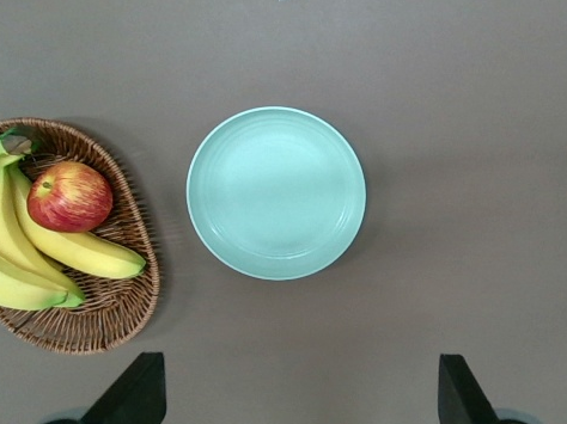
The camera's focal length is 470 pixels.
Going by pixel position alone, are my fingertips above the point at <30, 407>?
Yes.
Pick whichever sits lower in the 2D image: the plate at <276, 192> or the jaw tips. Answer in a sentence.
The jaw tips are lower in the 2D image.
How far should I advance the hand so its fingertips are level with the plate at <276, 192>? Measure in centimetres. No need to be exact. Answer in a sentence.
In the pointing direction, the distance still to close between the jaws and the plate at <276, 192> is 37 cm.
